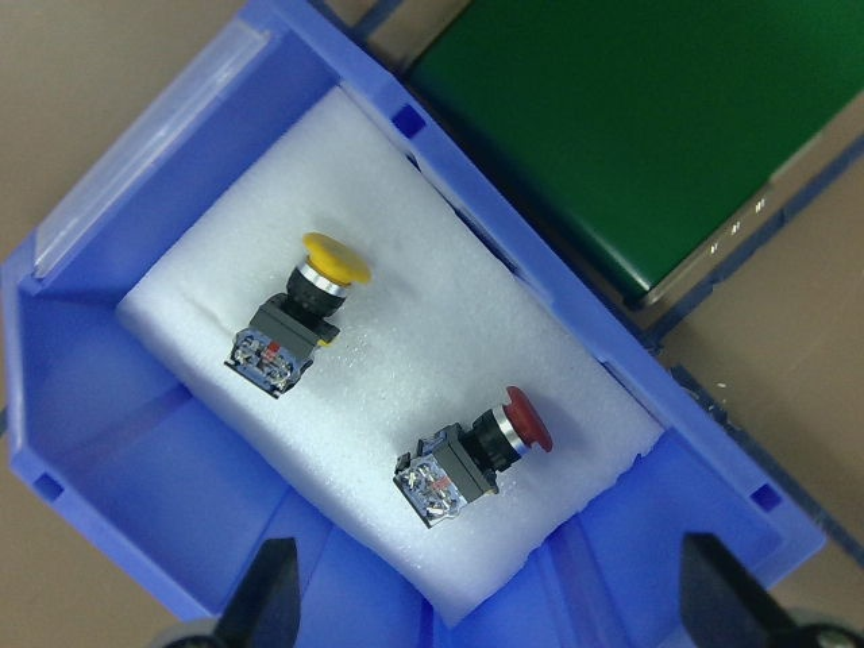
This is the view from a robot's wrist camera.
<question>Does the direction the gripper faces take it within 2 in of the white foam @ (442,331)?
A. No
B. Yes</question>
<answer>B</answer>
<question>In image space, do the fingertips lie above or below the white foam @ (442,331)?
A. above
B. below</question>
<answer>B</answer>
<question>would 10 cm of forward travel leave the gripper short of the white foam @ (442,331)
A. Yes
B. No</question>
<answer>A</answer>
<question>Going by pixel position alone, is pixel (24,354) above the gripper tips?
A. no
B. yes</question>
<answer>B</answer>
